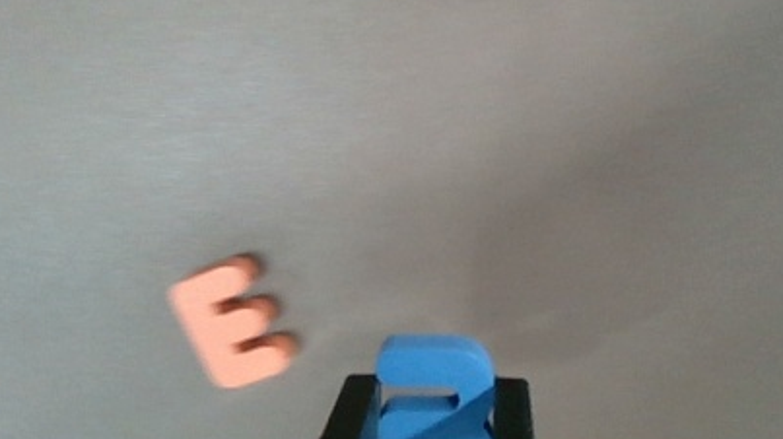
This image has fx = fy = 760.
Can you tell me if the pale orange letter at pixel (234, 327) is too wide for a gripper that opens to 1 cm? yes
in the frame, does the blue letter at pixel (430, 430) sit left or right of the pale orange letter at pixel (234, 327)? right
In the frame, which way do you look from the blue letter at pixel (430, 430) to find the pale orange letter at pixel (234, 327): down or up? up
